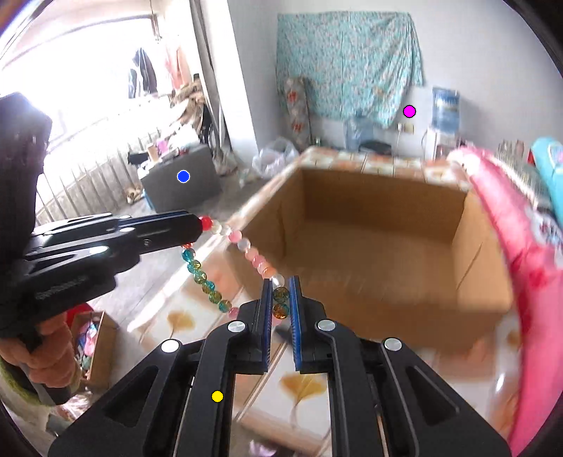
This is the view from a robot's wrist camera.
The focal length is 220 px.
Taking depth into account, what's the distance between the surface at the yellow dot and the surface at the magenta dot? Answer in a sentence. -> It's about 2157 millimetres.
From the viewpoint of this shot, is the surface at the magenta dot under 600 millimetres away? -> No.
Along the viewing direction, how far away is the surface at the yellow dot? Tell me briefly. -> Estimated at 44 millimetres.
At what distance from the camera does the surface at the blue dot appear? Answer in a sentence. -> Its depth is about 1399 millimetres.
